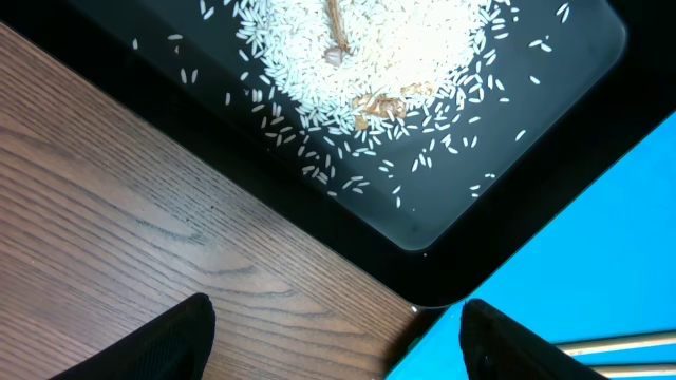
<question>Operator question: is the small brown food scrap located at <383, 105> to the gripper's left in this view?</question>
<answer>No</answer>
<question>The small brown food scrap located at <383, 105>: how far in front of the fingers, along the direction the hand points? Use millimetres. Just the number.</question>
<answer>110</answer>
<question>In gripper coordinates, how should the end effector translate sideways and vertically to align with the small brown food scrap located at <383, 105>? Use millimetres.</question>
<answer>24 right; 34 up</answer>
